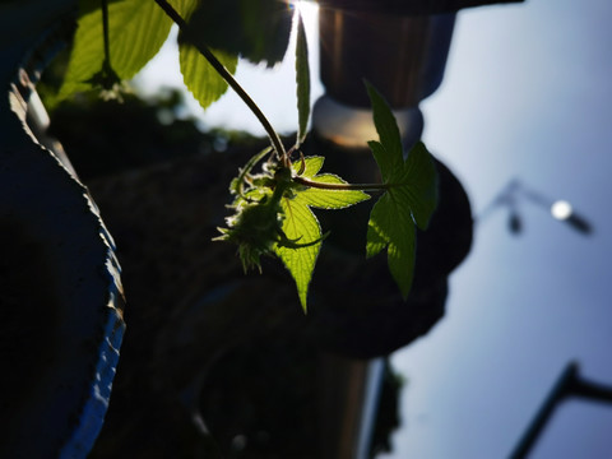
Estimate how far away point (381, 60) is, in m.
0.355
